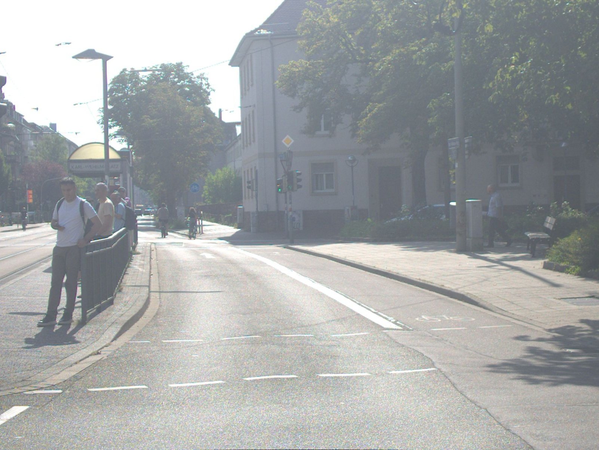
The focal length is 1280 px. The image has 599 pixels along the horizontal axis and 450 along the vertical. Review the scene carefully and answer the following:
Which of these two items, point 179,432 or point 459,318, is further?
point 459,318

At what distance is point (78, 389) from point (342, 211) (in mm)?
55942

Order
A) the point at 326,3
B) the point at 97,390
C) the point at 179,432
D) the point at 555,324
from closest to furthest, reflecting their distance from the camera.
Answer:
the point at 179,432 < the point at 97,390 < the point at 555,324 < the point at 326,3

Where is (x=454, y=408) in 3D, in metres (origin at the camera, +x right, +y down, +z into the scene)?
(1.17, 1.38, 9.71)

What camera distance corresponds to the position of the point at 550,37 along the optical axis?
19288 mm

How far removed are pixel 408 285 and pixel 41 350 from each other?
11944 millimetres

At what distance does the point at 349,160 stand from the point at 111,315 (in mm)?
50042

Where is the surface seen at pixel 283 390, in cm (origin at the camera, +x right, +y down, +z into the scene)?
(-13, 134, 1052)

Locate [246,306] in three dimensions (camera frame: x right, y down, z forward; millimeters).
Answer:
(-806, 1225, 19482)

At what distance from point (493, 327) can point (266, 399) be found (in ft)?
22.4

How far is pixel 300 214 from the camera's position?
5397cm

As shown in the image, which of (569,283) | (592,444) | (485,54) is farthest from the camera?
(485,54)

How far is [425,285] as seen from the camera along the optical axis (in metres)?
24.1

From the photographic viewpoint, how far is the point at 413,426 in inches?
349

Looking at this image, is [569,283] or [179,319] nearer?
[179,319]

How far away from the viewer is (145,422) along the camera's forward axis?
29.7 ft

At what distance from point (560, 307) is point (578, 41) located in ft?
13.5

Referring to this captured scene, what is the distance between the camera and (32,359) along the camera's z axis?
12.5m

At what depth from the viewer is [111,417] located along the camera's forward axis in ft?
30.5

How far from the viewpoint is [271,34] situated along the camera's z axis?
218ft

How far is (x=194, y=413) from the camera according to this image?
9.43m

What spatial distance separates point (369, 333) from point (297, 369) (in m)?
3.83

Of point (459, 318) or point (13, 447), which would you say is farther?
point (459, 318)
